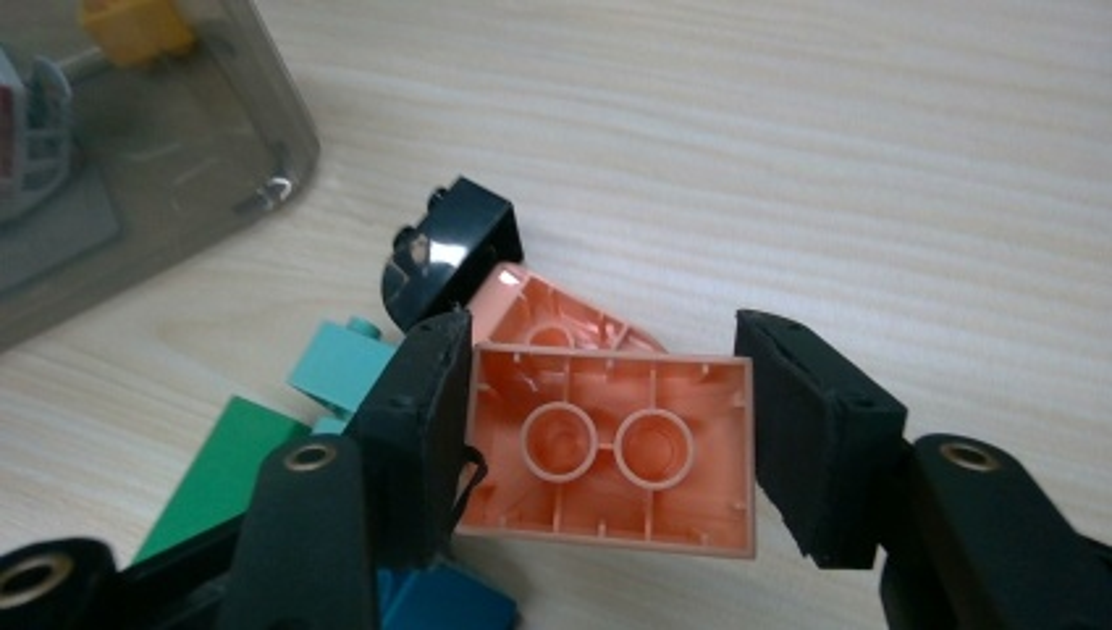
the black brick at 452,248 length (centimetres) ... 4
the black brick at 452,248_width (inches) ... 1
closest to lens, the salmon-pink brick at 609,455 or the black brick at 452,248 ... salmon-pink brick
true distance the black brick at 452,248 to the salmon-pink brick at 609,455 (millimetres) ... 88
